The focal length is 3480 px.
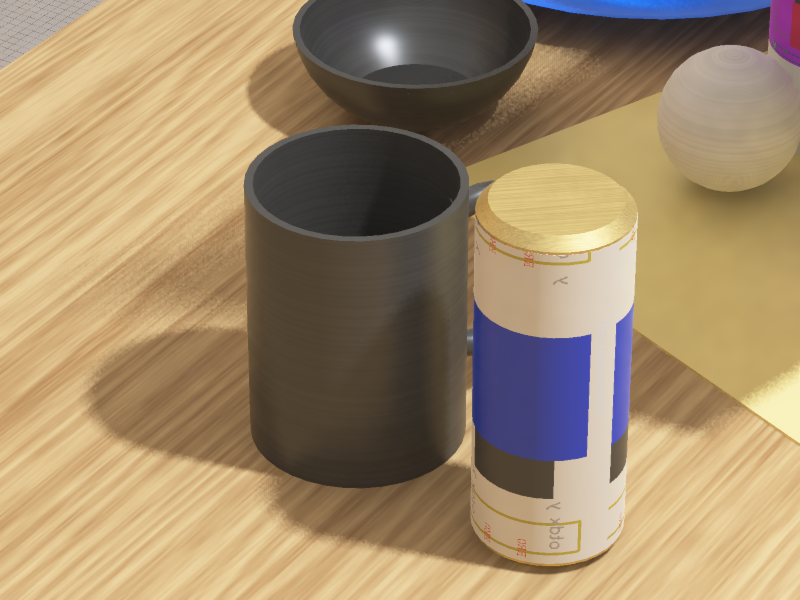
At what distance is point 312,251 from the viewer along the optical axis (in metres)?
1.177

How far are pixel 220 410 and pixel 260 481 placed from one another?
47 millimetres

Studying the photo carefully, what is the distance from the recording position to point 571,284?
112.1cm

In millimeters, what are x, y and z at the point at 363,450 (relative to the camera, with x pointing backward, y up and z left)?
(-1218, -53, 13)

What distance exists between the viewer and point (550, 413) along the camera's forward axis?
3.768ft

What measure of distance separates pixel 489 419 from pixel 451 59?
34.1 centimetres

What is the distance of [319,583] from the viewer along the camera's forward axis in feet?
3.876

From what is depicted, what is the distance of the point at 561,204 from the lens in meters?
1.131

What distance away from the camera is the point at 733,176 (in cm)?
136.8

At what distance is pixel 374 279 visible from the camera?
1.180 m

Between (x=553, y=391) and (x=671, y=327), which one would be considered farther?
(x=671, y=327)

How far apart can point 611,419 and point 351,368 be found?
97mm

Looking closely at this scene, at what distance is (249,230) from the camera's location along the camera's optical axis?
120.0 centimetres

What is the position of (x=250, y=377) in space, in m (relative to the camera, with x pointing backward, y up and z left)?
(-1.239, -0.028, 0.053)

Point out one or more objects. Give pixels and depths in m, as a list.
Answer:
- bowl [415,56]: 1.476 m
- ball [729,118]: 1.356 m

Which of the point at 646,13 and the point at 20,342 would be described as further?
the point at 646,13

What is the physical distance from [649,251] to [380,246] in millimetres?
210

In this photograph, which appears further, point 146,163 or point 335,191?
point 146,163
